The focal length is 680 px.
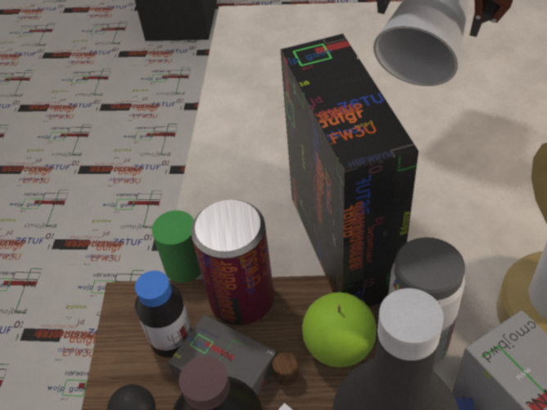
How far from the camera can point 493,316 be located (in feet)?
2.17

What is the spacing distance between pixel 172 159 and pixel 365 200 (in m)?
1.39

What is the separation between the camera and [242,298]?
2.072ft

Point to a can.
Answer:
(234, 260)

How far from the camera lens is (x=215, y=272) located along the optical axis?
60.4 centimetres

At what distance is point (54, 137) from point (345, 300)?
156.2 cm

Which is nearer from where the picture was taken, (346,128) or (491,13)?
(346,128)

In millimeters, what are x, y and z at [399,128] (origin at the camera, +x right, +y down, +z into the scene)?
(99, -60, 538)

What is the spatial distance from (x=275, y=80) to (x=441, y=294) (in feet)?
1.52

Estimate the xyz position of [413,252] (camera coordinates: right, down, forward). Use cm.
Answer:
(11.4, 3.9, 55.8)

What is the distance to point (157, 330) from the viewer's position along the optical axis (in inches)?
24.26

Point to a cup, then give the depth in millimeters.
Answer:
(420, 47), 757 millimeters

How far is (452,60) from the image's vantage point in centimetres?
71.9

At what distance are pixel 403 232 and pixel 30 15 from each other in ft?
7.13

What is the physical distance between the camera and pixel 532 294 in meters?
0.62

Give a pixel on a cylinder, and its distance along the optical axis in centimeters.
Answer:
(176,246), 66.3 centimeters

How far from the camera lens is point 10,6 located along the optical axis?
245.1 centimetres

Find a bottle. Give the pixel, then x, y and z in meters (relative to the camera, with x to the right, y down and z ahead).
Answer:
(161, 313), at (-0.099, 0.096, 0.603)

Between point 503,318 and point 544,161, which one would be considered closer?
point 544,161

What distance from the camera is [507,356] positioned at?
534 millimetres

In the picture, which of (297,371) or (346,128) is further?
(297,371)
